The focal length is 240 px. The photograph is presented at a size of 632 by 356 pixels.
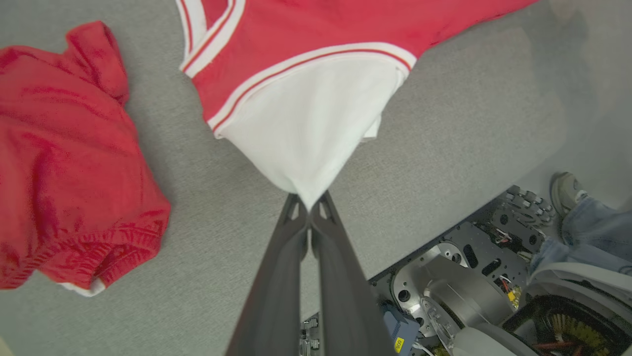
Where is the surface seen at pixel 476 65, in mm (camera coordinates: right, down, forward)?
(182, -123, 269)

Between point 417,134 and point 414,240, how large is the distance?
0.394 feet

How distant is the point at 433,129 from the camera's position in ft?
0.874

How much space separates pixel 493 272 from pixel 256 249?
619mm

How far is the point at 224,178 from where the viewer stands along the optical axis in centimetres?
23.0

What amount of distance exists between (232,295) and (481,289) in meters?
0.432

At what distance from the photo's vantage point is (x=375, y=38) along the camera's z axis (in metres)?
0.214

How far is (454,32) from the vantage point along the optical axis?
10.15 inches

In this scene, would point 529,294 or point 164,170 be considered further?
point 529,294

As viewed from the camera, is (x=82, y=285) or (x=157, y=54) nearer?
(x=82, y=285)

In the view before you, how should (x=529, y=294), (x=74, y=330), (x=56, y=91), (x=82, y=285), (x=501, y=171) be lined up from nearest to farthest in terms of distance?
(x=56, y=91) < (x=82, y=285) < (x=74, y=330) < (x=501, y=171) < (x=529, y=294)

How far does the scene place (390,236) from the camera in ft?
0.880

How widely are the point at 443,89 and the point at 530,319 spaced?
0.344m

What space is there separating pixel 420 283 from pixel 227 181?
1.611 ft

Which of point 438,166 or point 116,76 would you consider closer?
point 116,76

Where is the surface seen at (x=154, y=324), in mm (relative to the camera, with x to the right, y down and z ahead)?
(-159, 148, 227)

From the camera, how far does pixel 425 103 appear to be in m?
0.262

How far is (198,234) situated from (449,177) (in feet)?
0.906

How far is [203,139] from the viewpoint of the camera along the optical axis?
8.86 inches

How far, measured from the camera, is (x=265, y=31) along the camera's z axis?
0.204 m

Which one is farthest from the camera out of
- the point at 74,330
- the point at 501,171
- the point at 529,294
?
the point at 529,294

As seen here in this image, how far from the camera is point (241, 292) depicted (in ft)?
0.785

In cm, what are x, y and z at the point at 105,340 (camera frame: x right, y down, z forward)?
(-20.3, 16.2, 21.7)
